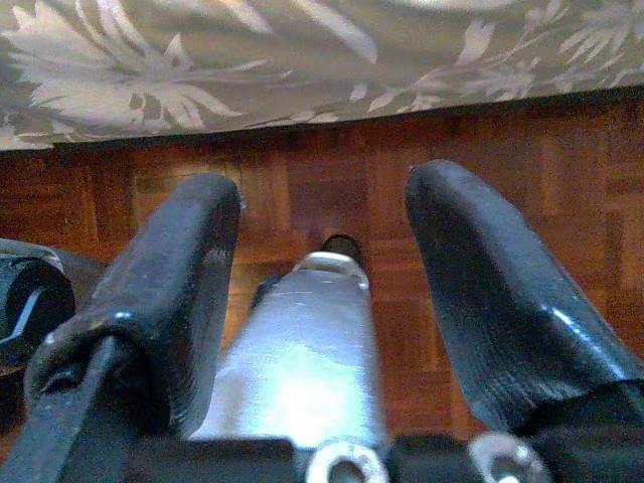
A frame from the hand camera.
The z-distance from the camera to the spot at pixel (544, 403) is 2.3 inches.
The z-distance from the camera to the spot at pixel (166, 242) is 2.5 inches.
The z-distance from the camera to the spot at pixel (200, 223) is 2.7 inches.
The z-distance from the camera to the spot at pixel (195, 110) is 16.2 inches.
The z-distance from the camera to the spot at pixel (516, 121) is 25.6 inches.
